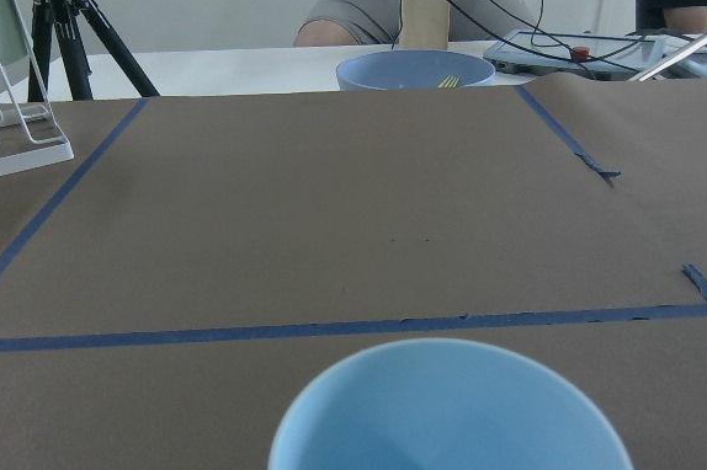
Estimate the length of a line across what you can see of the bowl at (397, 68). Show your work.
True size ≈ 19.7 cm
Edge pixels: (336, 71), (493, 66)
Apparent size = √((493 − 336)² + (71 − 66)²) = 157 px
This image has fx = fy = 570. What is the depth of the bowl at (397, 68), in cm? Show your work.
Distance from the camera = focal length × true size / apparent size = 570 × 19.7 / 157 = 71.5 cm
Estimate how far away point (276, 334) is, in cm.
29.0
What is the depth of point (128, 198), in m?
0.42
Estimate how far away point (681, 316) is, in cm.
29.4
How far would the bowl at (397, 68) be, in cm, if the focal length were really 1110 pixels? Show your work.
Distance from the camera = focal length × true size / apparent size = 1110 × 19.7 / 157 = 139.3 cm
